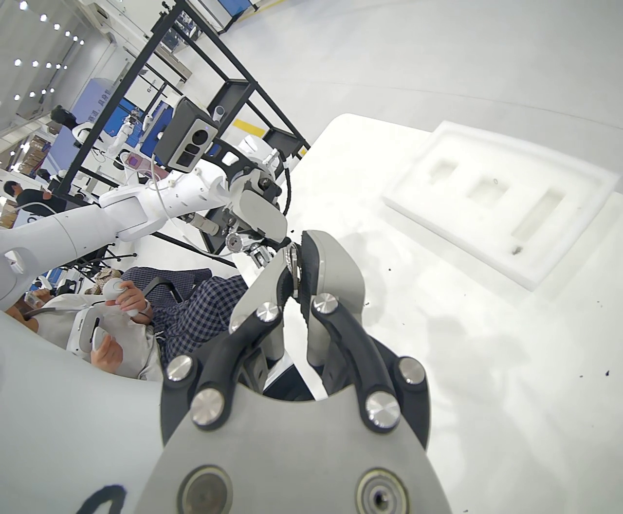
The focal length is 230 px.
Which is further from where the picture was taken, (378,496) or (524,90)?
(524,90)

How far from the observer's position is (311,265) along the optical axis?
10.7cm

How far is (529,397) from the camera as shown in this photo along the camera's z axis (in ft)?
0.94

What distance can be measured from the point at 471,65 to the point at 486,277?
1456 millimetres

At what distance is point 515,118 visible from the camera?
37.43 inches

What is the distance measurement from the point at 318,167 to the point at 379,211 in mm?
273

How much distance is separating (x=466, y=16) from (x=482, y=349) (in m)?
2.03

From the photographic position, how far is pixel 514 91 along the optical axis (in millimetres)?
990

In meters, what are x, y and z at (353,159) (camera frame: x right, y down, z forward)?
(0.135, -0.237, 0.634)

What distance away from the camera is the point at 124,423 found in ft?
0.97

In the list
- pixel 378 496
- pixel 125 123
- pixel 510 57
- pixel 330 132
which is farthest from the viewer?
pixel 125 123

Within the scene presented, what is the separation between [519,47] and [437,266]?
150.0cm

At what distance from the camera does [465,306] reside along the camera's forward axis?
37.4 centimetres

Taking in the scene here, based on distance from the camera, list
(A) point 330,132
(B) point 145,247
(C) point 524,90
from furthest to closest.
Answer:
(B) point 145,247 → (C) point 524,90 → (A) point 330,132

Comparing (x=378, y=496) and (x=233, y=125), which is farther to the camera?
(x=233, y=125)

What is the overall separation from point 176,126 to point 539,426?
1.898 feet

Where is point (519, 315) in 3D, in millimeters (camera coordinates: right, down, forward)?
(327, 105, 327)

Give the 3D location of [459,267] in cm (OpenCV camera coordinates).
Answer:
(27.6, 3.9, 39.9)

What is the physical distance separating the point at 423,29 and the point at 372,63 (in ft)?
1.28

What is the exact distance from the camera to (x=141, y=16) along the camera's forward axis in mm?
4182

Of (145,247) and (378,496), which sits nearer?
(378,496)

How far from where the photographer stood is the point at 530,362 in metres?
0.30

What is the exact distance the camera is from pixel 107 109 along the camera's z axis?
2.414ft
